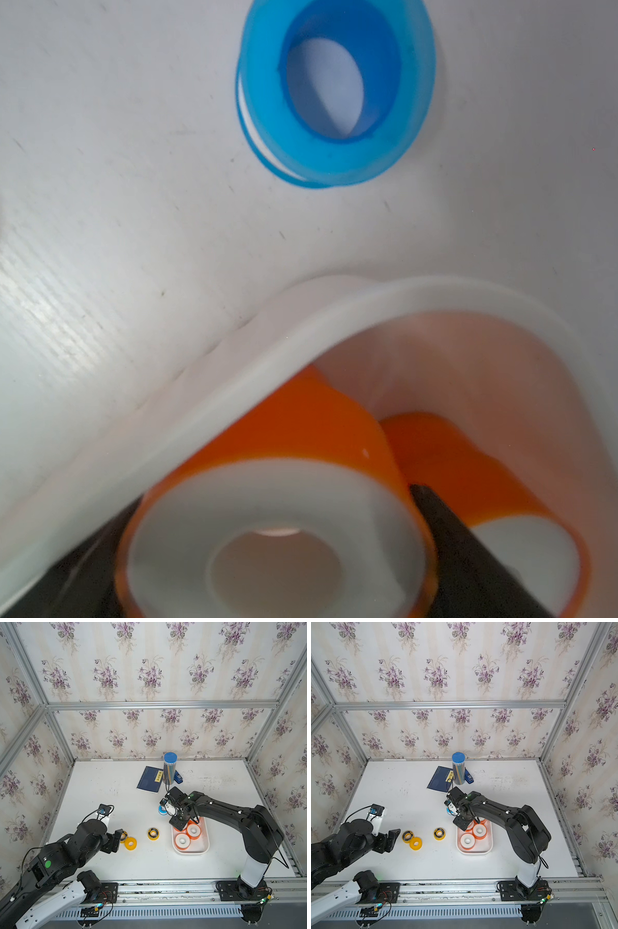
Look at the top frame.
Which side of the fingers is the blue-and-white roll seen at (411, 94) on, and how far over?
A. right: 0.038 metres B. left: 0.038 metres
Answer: A.
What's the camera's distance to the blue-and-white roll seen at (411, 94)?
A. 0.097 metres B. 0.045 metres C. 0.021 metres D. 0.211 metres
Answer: A.
